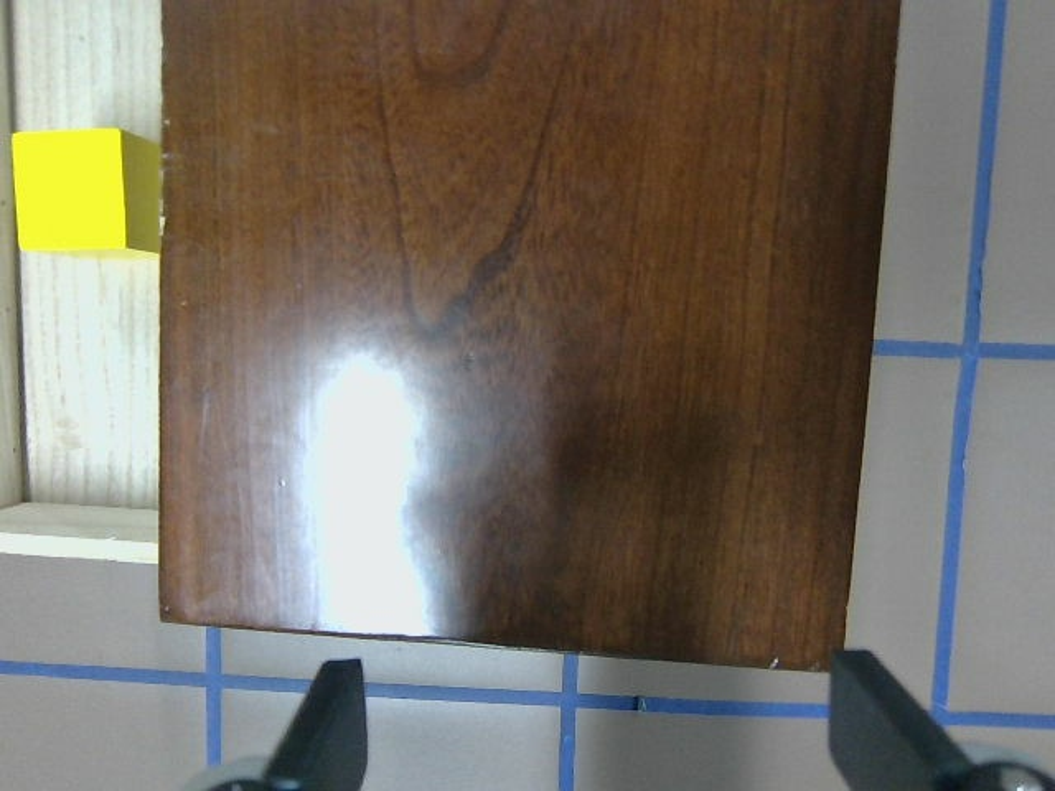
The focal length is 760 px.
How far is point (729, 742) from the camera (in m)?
0.52
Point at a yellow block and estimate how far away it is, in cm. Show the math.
Position in the image: (86, 182)
Edges: (85, 131), (85, 252)
Size in the image = 252 - 131 = 121 px
Actual size ≈ 5.6 cm
Distance from the camera = focal length × actual size / size in the image = 760 × 5.6 / 121 = 35.2 cm
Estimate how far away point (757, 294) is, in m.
0.27
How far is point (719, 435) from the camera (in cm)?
27.6
